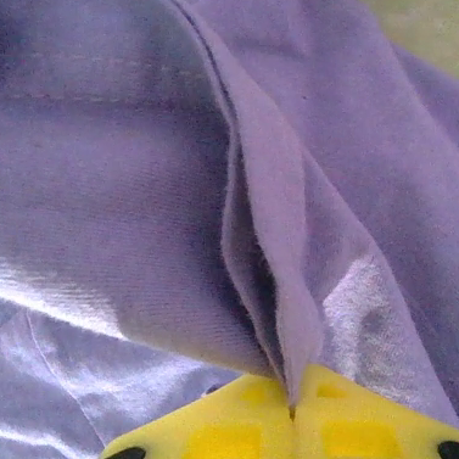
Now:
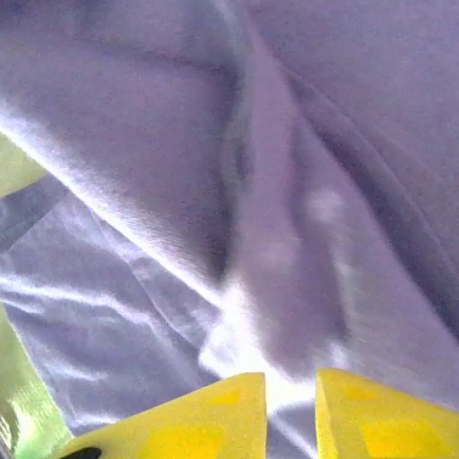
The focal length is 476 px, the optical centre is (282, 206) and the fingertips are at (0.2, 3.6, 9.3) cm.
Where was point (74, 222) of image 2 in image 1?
[17, 352]
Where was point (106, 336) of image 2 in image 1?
out of view
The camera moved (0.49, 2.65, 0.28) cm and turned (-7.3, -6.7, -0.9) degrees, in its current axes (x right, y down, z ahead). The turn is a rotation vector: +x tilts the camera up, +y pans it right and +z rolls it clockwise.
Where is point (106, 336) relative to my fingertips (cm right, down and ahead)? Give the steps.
Match in image 1: out of view, so can't triangulate
Depth: about 20.7 cm
Right of the camera = (x - centre x) * depth / focal length = (106 - 282) * 20.7 / 476 = -7.7 cm
Down from the camera = (y - centre y) * depth / focal length = (336 - 206) * 20.7 / 476 = 5.7 cm
From the fingertips = (right, down, depth) - fingertips = (-7.7, 5.7, 20.7) - (0.2, 3.6, 9.3) = (-7.9, 2.1, 11.4) cm
Is that point where the fingertips would close? no
